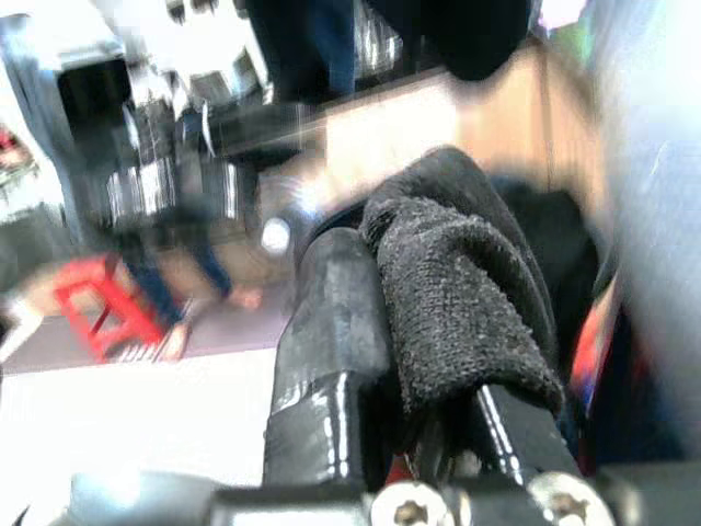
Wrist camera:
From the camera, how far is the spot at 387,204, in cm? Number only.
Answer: 8.6
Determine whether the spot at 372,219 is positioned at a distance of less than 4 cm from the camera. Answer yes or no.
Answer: No.
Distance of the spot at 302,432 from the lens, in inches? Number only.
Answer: 2.6
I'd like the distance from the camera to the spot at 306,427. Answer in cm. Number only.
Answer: 6.6
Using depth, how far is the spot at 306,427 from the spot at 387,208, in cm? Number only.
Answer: 4.1
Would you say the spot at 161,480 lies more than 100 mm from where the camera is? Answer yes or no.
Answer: No.
